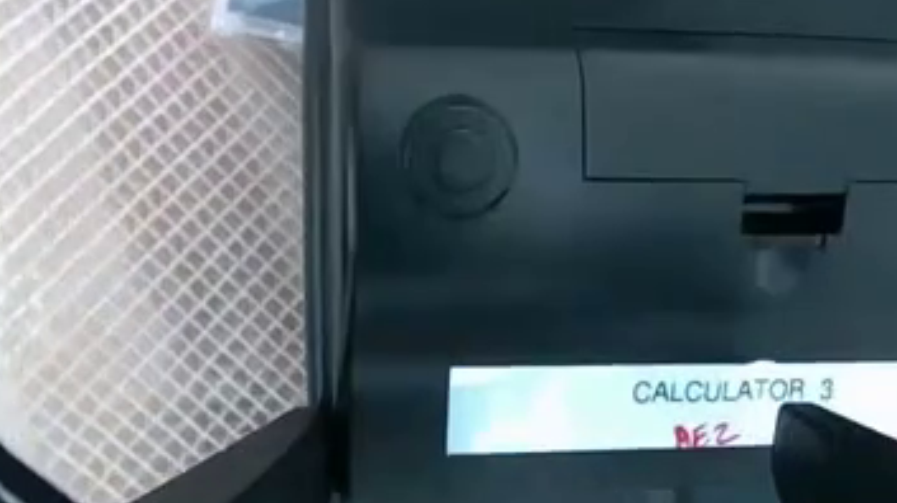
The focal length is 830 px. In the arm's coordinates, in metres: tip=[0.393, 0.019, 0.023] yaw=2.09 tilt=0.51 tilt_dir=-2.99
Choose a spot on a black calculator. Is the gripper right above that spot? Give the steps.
Black calculator: at (697, 351)
Spot straight below the gripper: (565, 443)
Error right in the image ≈ 0.015 m
Error up in the image ≈ 0.012 m
Image right, in the arm's axes = (cos(yaw), sin(yaw)) = (cos(2.09), sin(2.09)) = (-0.496, 0.868)
Image up, in the arm's axes = (-sin(yaw), cos(yaw)) = (-0.868, -0.496)
Move = error right * image right + error up * image up = 0.015 * (-0.496, 0.868) + 0.012 * (-0.868, -0.496) = (-0.018, 0.007) m
New position = tip + move = (0.393, 0.019) + (-0.018, 0.007) = (0.375, 0.026) m
Distance to move = sqrt((-0.018)^2 + 0.007^2) = 0.019 m
Lined up (within 0.02 m)? 0.019 < 0.02, so yes
